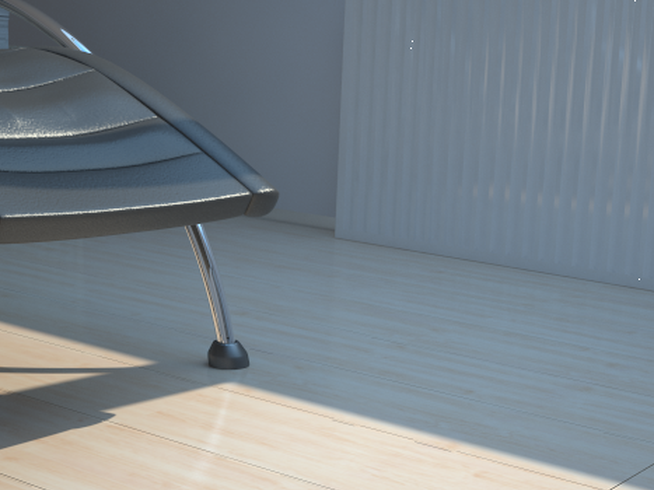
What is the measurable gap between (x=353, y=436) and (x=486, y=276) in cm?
144

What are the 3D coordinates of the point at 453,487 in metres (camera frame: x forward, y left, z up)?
(1.68, -0.17, -0.33)

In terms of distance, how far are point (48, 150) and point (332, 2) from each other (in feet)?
6.91

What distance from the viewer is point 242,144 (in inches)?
164

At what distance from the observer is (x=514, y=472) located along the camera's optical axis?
1.75 m

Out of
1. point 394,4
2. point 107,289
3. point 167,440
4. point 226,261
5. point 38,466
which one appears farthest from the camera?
point 394,4

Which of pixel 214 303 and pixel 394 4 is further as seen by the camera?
pixel 394 4

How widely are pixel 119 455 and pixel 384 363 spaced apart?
2.26 feet

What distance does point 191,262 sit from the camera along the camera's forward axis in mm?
3299

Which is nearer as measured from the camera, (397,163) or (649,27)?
(649,27)

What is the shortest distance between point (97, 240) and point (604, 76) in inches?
58.4

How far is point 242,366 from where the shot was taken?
2266 mm

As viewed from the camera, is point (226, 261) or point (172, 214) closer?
point (172, 214)

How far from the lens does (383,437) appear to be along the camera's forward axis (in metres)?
1.89

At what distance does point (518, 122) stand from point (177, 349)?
1.37 metres

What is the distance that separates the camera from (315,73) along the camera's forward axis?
13.0 feet

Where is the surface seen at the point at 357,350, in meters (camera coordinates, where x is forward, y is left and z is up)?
(2.43, -0.06, -0.21)

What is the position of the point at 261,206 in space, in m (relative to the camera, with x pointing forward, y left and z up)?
(2.05, 0.11, 0.06)

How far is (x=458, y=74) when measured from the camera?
3471mm

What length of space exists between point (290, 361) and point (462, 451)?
0.56 m

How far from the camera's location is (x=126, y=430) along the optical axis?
189cm

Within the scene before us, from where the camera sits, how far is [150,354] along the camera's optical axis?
234 centimetres

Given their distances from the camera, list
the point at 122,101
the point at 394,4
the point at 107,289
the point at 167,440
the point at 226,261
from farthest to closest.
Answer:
the point at 394,4
the point at 226,261
the point at 107,289
the point at 122,101
the point at 167,440
